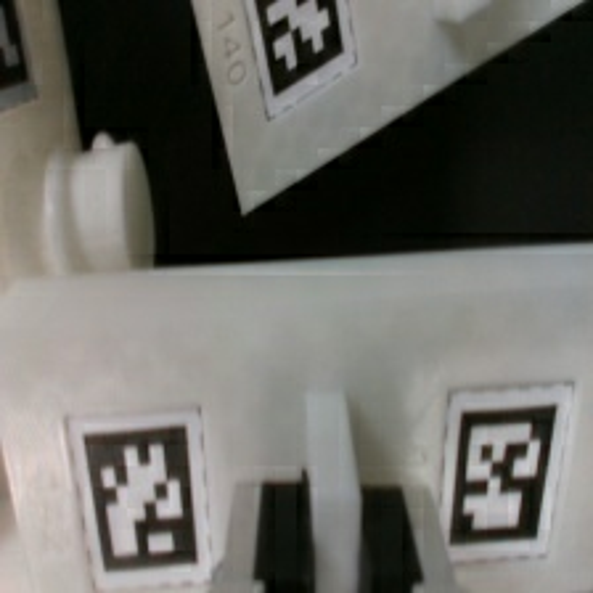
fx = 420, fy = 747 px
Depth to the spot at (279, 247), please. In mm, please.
135 mm.
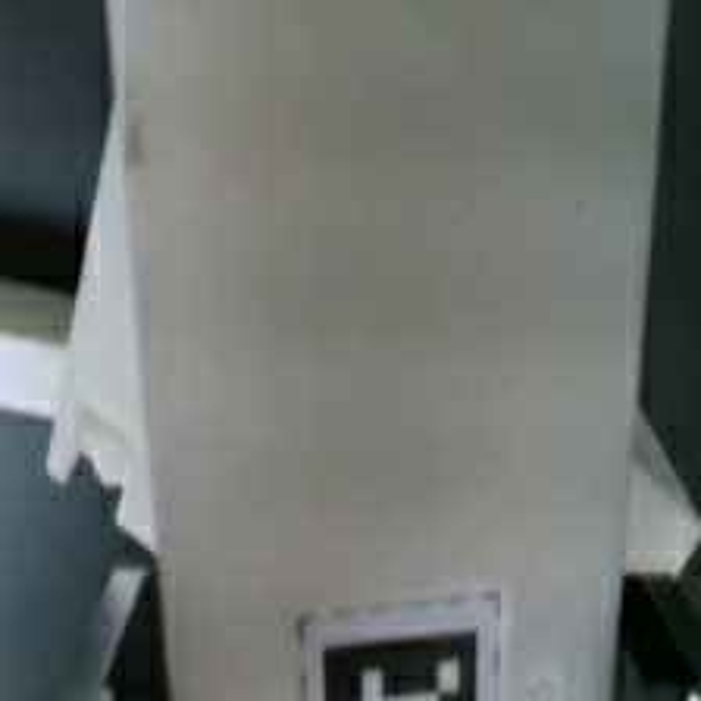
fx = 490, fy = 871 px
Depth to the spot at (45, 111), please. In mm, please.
220 mm.
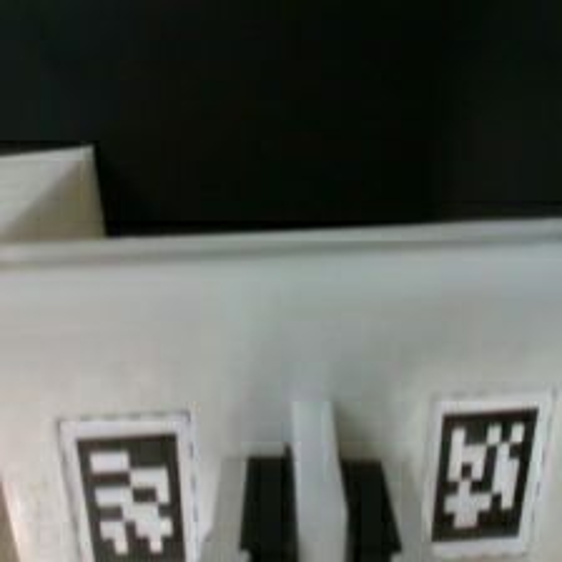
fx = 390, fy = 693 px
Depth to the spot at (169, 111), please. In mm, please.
142 mm.
